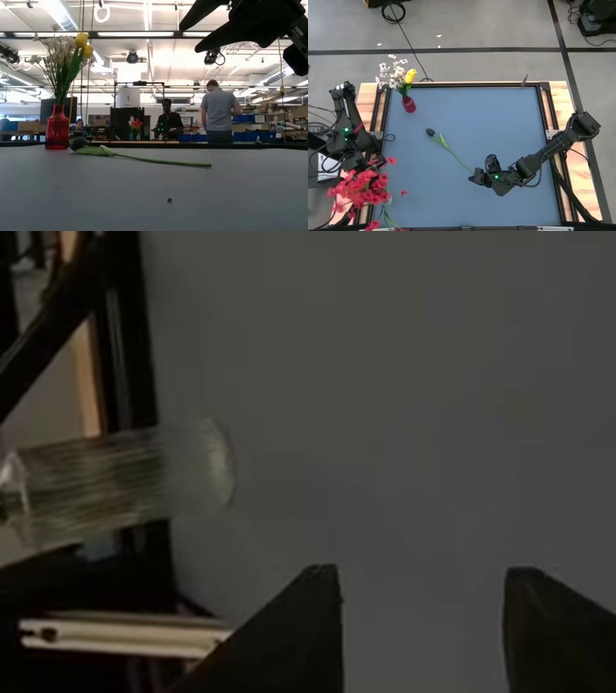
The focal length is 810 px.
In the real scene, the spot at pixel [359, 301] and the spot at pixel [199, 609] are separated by twenty-nine centimetres, point to point.
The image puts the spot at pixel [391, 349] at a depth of thirty-one centimetres.
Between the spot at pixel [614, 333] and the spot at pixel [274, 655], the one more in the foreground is the spot at pixel [274, 655].
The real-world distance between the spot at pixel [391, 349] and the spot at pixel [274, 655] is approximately twenty-four centimetres.
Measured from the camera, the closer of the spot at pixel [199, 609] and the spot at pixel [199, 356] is the spot at pixel [199, 356].
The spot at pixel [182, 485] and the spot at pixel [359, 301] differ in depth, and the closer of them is the spot at pixel [359, 301].
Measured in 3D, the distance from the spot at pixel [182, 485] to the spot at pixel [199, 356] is eight centimetres.
